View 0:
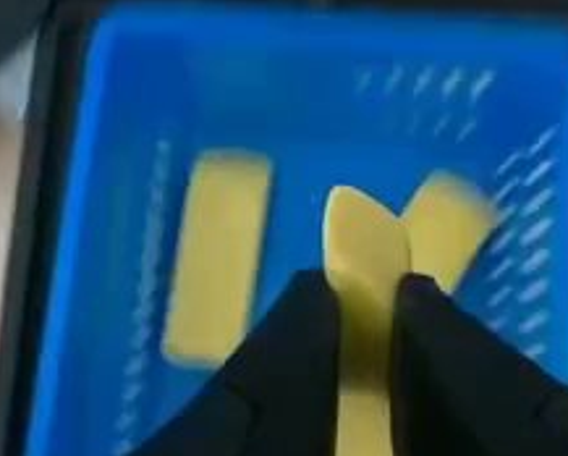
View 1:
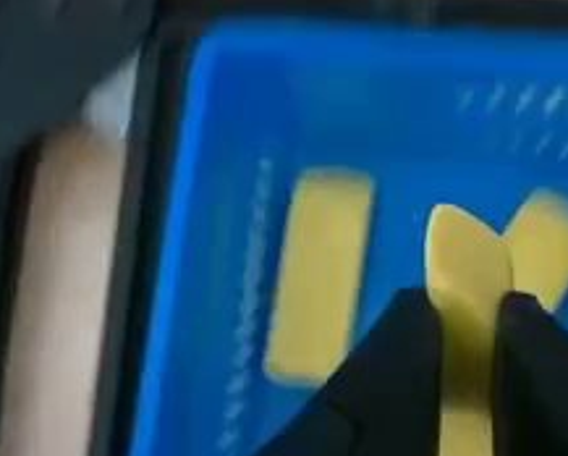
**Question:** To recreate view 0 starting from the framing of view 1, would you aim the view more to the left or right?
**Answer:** right

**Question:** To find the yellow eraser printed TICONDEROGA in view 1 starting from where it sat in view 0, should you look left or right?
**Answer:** right

